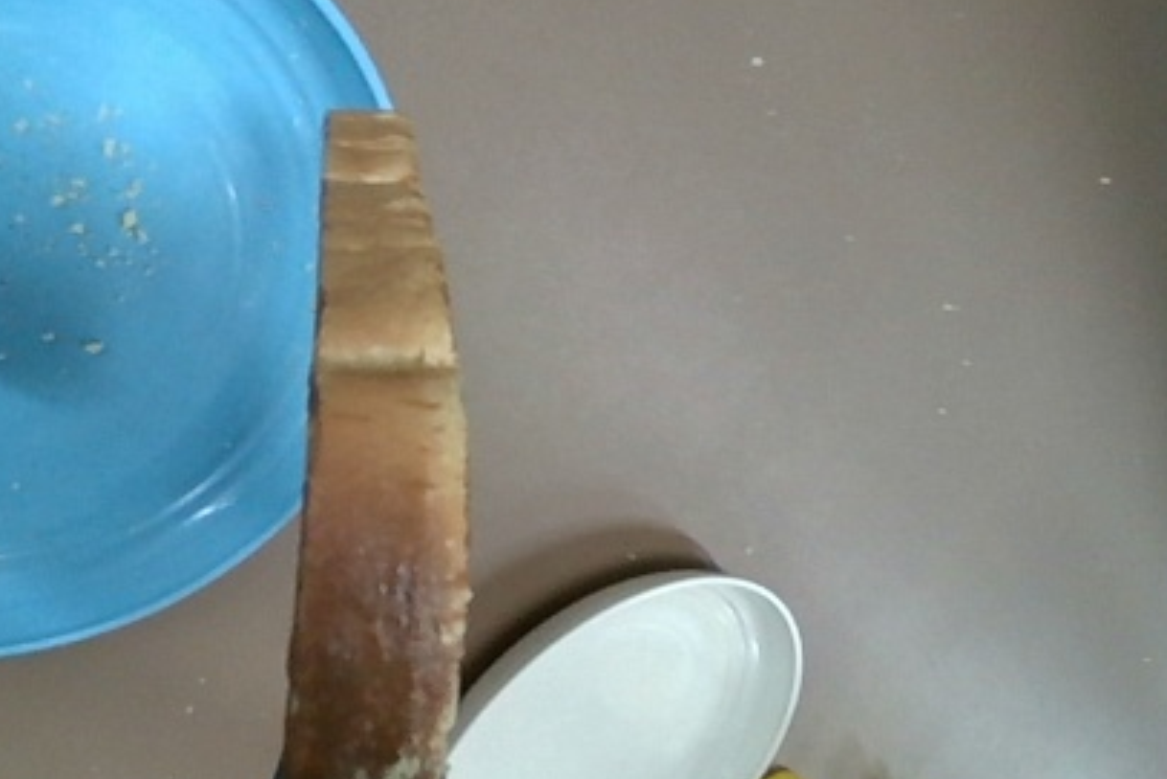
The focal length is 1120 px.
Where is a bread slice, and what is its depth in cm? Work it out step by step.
Location: (380, 587)
Endpoints: (301, 561), (468, 573)
Size in pixels = √((468 − 301)² + (573 − 561)²) = 167 px
Physical size ≈ 1.8 cm
Depth = focal length × physical size / size in pixels = 1120 × 1.8 / 167 = 12.1 cm
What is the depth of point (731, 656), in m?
0.512
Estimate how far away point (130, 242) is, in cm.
28.1
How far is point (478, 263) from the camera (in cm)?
34.9
